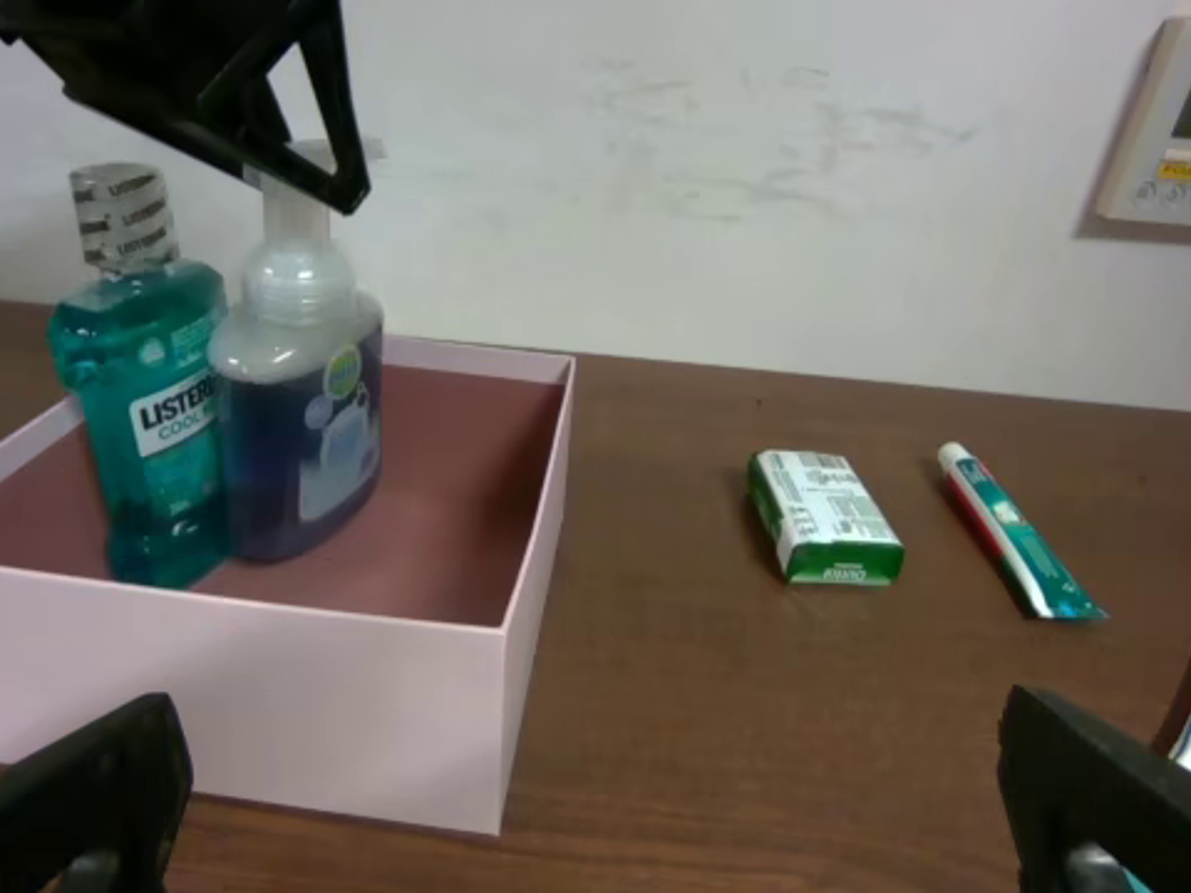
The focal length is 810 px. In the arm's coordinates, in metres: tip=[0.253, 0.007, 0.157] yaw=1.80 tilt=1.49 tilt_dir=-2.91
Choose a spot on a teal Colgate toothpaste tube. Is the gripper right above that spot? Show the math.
Teal Colgate toothpaste tube: pixel (1045, 584)
Where the gripper would land: below the picture
Error right in the picture ≈ 0.242 m
Error up in the picture ≈ 0.248 m
Picture right, in the arm's axes = (cos(yaw), sin(yaw)) = (cos(1.80), sin(1.80)) = (-0.227, 0.974)
Picture up, in the arm's axes = (-sin(yaw), cos(yaw)) = (-0.974, -0.227)
Move = error right * picture right + error up * picture up = 0.242 * (-0.227, 0.974) + 0.248 * (-0.974, -0.227) = (-0.296, 0.179) m
New position = tip + move = (0.253, 0.007) + (-0.296, 0.179) = (-0.043, 0.186) m
Length of the move = sqrt((-0.296)^2 + 0.179^2) = 0.346 m
Lined up (within 0.02 m)? 0.346 >= 0.02, so no
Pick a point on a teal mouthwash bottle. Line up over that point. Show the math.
Teal mouthwash bottle: pixel (137, 321)
Where the gripper would land: below the picture
Error right in the picture ≈ -0.160 m
Error up in the picture ≈ 0.210 m
Picture right, in the arm's axes = (cos(yaw), sin(yaw)) = (cos(1.80), sin(1.80)) = (-0.227, 0.974)
Picture up, in the arm's axes = (-sin(yaw), cos(yaw)) = (-0.974, -0.227)
Move = error right * picture right + error up * picture up = -0.160 * (-0.227, 0.974) + 0.210 * (-0.974, -0.227) = (-0.168, -0.204) m
New position = tip + move = (0.253, 0.007) + (-0.168, -0.204) = (0.085, -0.197) m
Length of the move = sqrt((-0.168)^2 + (-0.204)^2) = 0.264 m
Lined up before the move (within 0.02 m)? 0.264 >= 0.02, so no
